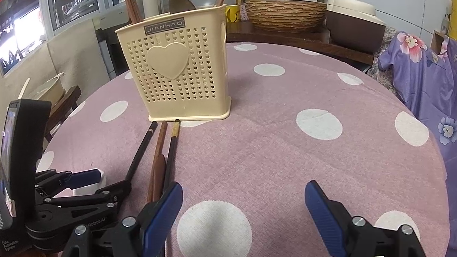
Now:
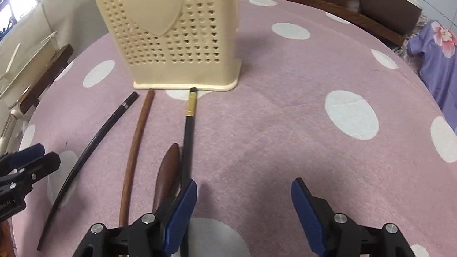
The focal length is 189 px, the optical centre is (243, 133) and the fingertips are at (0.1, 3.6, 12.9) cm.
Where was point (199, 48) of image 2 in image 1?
[200, 88]
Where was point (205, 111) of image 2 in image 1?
[208, 132]
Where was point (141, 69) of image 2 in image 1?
[156, 105]
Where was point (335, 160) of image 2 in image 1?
[306, 155]
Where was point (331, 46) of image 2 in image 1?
[302, 77]
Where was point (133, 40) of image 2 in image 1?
[151, 82]
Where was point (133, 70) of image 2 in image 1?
[150, 106]
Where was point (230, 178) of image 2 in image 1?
[229, 173]
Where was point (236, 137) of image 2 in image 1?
[232, 148]
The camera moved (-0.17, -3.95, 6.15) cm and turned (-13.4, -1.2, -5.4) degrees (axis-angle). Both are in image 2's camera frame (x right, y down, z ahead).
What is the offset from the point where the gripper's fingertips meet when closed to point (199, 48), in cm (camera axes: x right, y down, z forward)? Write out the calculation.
Same point in image 1: (200, 88)
Lens distortion: too large to triangulate
Depth by eye ≈ 15.6 cm
Right of the camera ≈ -4.0 cm
Down from the camera ≈ -7.7 cm
From the fingertips = (right, down, depth) − fingertips = (-4.0, -7.7, 15.6) − (0.1, 3.6, 12.9) = (-4.1, -11.3, 2.7) cm
Would closing now pinch that exact spot? no
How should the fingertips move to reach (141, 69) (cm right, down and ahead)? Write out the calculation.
Same point in image 1: (156, 105)
Lens distortion: too large to triangulate
Depth by eye ≈ 18.0 cm
Right of the camera ≈ -11.5 cm
Down from the camera ≈ -7.2 cm
From the fingertips = (right, down, depth) − fingertips = (-11.5, -7.2, 18.0) − (0.1, 3.6, 12.9) = (-11.6, -10.8, 5.1) cm
Would closing now pinch that exact spot? no
